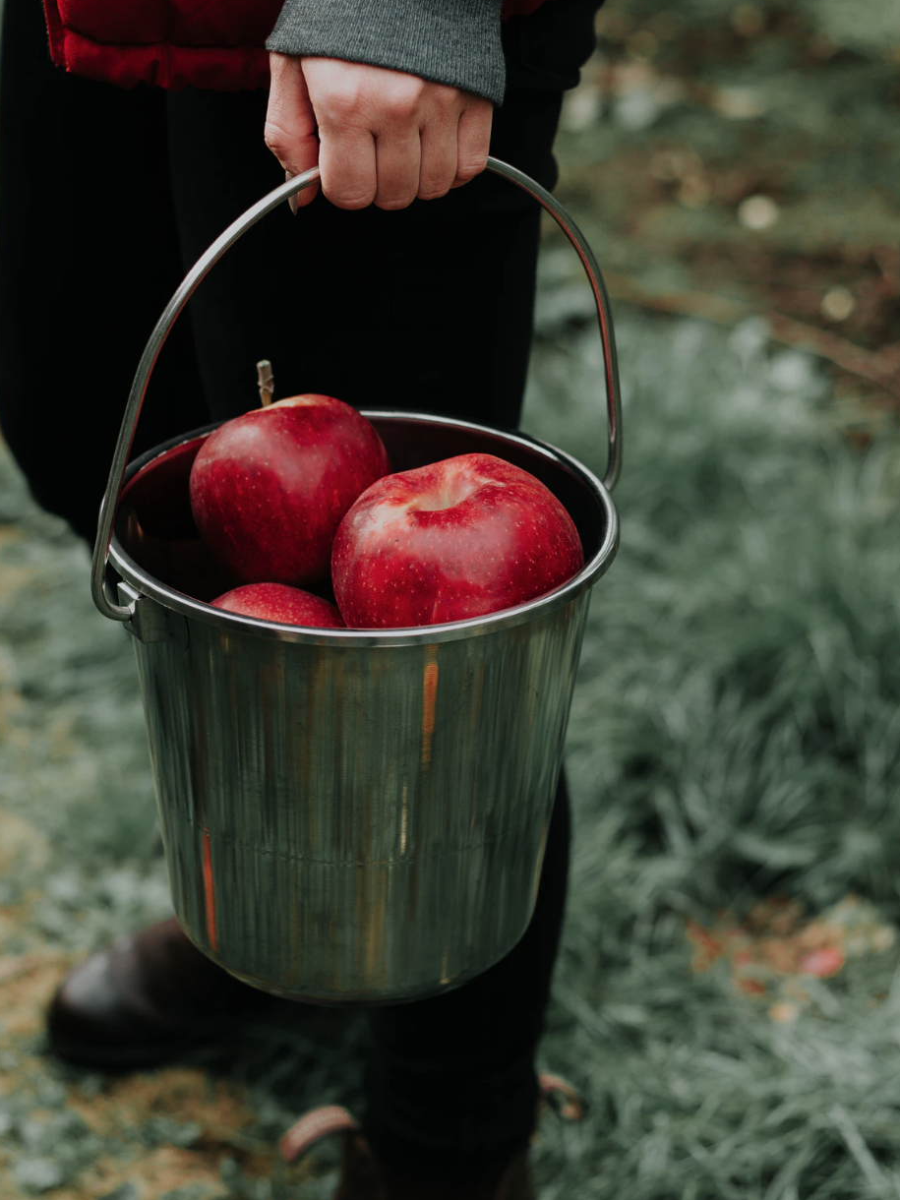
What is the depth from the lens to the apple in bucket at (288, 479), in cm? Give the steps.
Edge pixels: (190, 474), (390, 473)
Physical size across the view ~ 14.2 cm
Size in pixels = sqrt((390 - 190)**2 + (474 - 473)**2) = 200 px
Focal length ~ 1610 px
Depth = focal length * physical size / size in pixels = 1610 * 14.2 / 200 = 114.3 cm
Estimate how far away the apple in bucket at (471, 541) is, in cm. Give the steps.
Edge pixels: (330, 572), (568, 511)
Physical size across the view ~ 16.6 cm
Size in pixels = sqrt((568 - 330)**2 + (572 - 511)**2) = 246 px
Depth = focal length * physical size / size in pixels = 1610 * 16.6 / 246 = 108.6 cm
